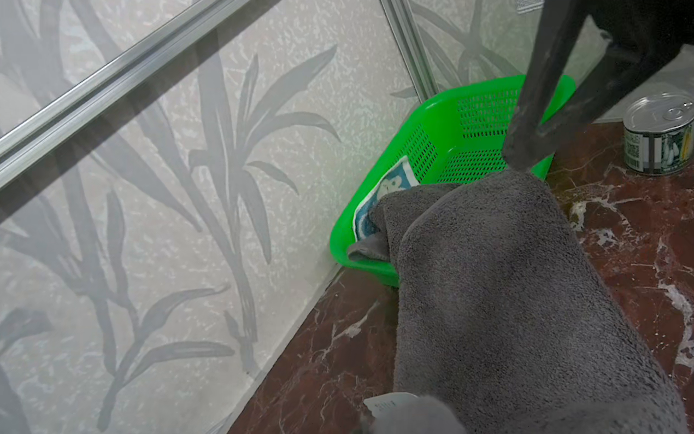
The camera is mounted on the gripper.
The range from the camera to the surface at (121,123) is 45.6 cm.
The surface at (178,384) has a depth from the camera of 51.5 cm.
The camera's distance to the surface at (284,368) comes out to 54.3 cm.
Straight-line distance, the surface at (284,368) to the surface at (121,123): 36.4 cm.
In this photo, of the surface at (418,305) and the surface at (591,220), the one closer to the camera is the surface at (418,305).
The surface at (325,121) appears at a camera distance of 65.3 cm.
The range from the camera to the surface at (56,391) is 42.9 cm.
